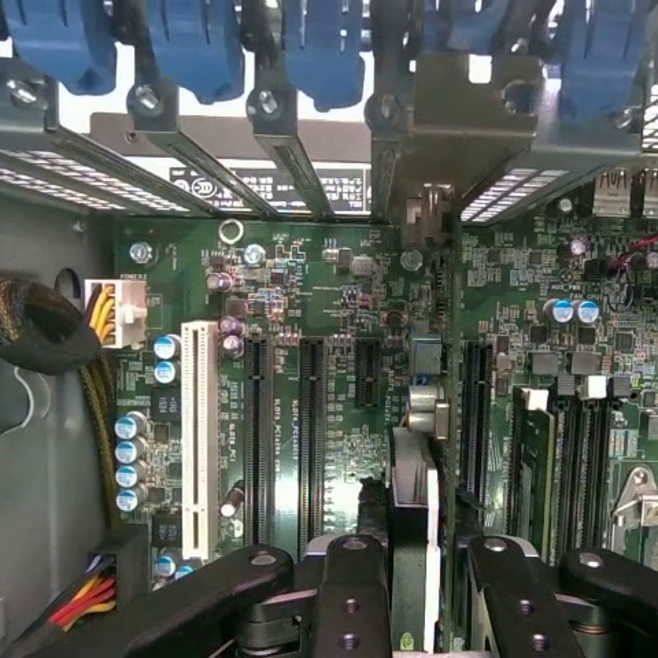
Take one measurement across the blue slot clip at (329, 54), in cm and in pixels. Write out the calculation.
Real size ≈ 1.1 cm
Edge pixels: (285, 56), (359, 54)
Size in pixels = √((359 − 285)² + (56 − 54)²) = 74 px
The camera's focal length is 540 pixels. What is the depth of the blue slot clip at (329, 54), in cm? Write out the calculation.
Depth = focal length × real size ÷ size in pixels = 540 × 1.1 ÷ 74 = 8.0 cm
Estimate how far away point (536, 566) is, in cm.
10.1
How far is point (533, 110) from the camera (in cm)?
9.1
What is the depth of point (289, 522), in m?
0.206
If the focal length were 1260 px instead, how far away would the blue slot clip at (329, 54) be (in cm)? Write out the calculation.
Depth = focal length × real size ÷ size in pixels = 1260 × 1.1 ÷ 74 = 18.7 cm
